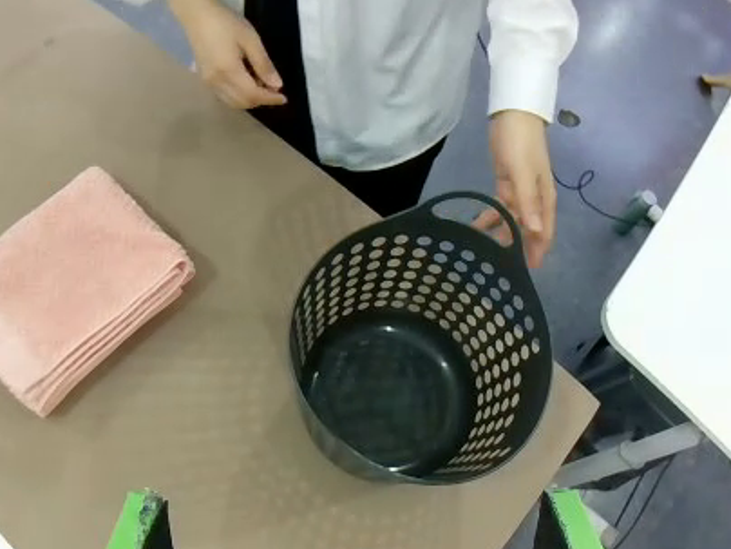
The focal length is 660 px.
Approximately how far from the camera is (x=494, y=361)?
0.685m

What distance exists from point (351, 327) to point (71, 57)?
23.38 inches

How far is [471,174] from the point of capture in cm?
200.5

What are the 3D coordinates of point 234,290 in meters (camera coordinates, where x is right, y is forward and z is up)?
(-0.156, 0.771, -0.018)

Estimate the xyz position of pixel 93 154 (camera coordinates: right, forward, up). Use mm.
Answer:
(-362, 820, 166)

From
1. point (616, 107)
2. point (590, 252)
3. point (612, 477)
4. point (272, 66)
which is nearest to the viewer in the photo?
point (272, 66)

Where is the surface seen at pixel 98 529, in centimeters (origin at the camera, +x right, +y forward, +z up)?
(-28.8, 62.9, -27.3)

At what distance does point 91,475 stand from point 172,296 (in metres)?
0.222

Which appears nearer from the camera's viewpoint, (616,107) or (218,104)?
(218,104)

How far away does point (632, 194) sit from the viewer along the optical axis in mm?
2104

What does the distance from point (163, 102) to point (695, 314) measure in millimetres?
826

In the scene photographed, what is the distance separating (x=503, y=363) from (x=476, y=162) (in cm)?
145.3

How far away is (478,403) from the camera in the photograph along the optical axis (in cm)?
71.3

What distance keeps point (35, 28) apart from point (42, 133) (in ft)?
0.738

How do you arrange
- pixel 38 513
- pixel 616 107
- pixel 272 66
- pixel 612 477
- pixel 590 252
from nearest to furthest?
pixel 38 513, pixel 272 66, pixel 612 477, pixel 590 252, pixel 616 107

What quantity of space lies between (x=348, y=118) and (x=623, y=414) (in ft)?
3.265

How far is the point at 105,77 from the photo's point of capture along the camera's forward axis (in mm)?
876

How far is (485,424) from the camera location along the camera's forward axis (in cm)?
67.4

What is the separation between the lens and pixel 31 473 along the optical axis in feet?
2.098

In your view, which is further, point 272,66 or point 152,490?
point 272,66

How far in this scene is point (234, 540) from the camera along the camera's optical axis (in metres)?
0.651

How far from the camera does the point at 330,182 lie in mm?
857

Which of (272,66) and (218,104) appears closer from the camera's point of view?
(272,66)
